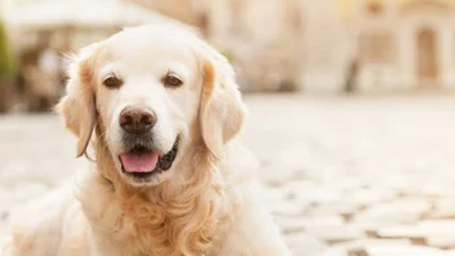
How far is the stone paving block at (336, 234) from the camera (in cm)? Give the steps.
Edges: (310, 234), (361, 230)
Physical size ≈ 25.3 cm
Apparent size = √((361 - 310)² + (234 - 230)²) = 51 px
Focal length ≈ 990 px
Depth = focal length × physical size / apparent size = 990 × 25.3 / 51 = 491.1 cm
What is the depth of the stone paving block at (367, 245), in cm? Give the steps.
Edges: (332, 247), (411, 242)
Physical size ≈ 35.7 cm
Apparent size = √((411 - 332)² + (247 - 242)²) = 79 px
Depth = focal length × physical size / apparent size = 990 × 35.7 / 79 = 447.4 cm
